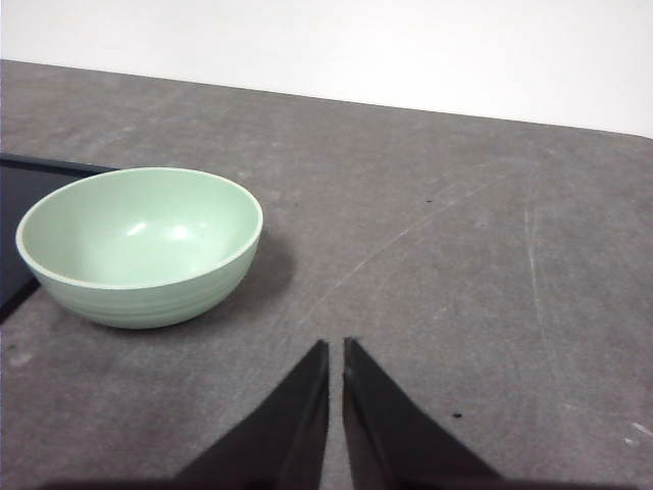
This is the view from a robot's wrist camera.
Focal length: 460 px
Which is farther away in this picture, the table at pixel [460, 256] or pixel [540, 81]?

Pixel [540, 81]

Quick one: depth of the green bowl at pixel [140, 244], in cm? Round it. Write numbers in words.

Thirty-four centimetres

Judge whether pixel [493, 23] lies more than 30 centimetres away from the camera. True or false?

True

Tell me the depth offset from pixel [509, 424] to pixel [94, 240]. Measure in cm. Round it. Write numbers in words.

Seven centimetres

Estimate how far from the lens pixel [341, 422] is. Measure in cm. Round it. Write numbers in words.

Twenty-four centimetres

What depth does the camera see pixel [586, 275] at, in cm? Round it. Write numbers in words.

Thirty-seven centimetres

